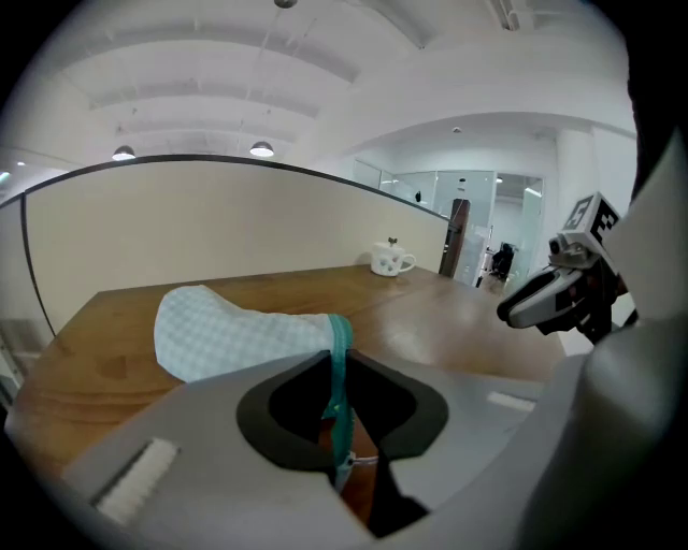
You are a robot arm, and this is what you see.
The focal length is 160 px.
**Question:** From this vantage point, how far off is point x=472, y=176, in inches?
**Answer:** Approx. 104.3 inches

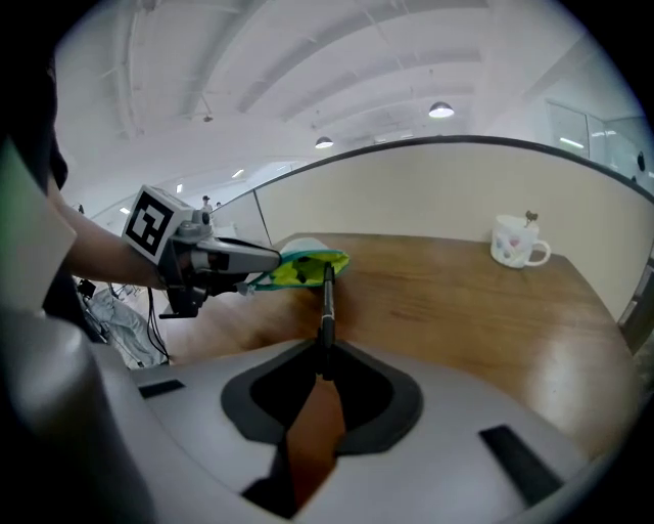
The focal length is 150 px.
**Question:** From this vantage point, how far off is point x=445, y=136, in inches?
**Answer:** Approx. 10.6 inches

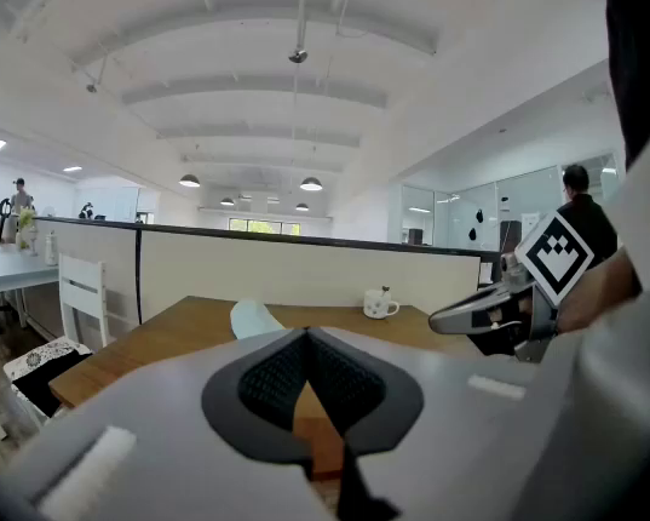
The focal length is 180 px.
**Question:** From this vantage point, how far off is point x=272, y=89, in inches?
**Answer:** Approx. 91.4 inches

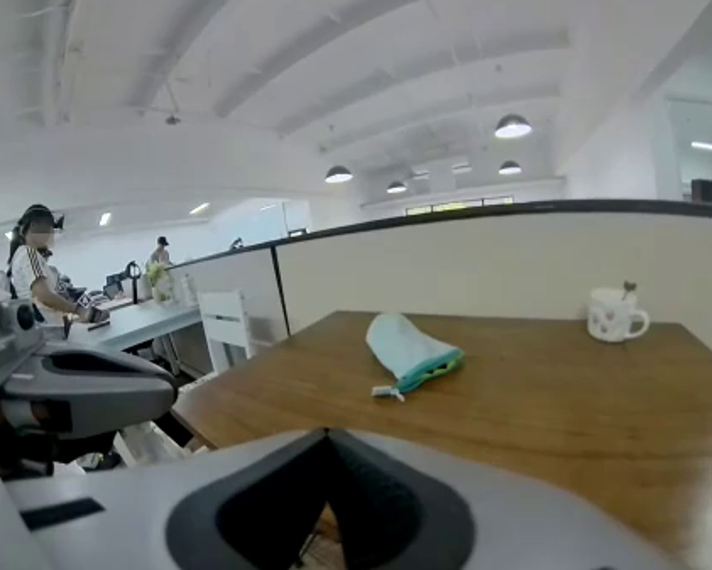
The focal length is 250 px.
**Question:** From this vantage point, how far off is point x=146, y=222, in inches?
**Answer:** Approx. 149.8 inches

